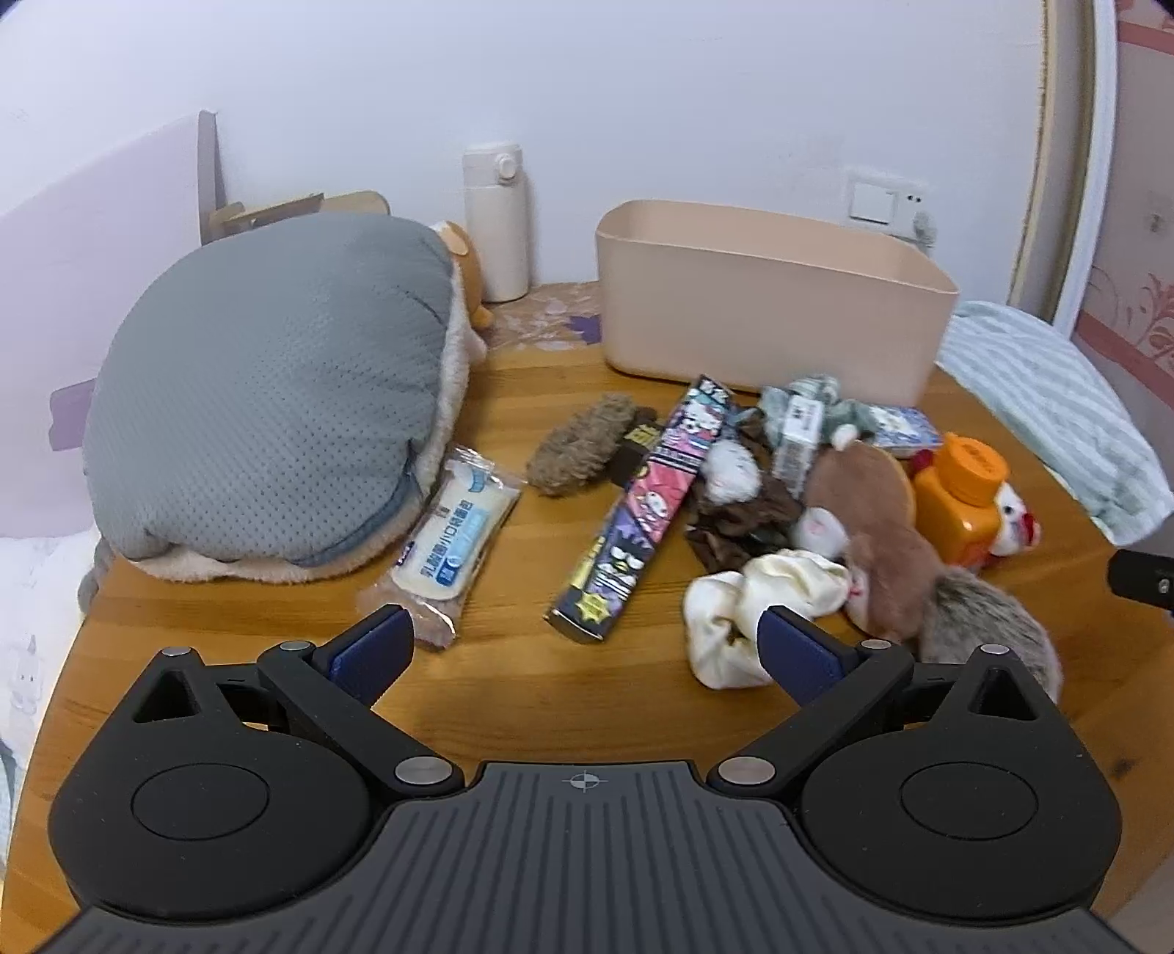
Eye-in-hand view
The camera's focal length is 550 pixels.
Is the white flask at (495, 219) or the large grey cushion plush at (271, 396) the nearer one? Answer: Should be the large grey cushion plush.
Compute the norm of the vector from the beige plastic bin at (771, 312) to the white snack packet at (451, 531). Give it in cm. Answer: approx 26.8 centimetres
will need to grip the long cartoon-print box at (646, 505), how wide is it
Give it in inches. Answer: Roughly 1.0 inches.
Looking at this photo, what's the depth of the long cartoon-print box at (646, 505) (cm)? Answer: That's 25.8 centimetres.
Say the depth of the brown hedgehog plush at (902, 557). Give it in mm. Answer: I'd estimate 222 millimetres.
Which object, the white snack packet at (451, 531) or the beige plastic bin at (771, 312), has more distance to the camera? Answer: It's the beige plastic bin.
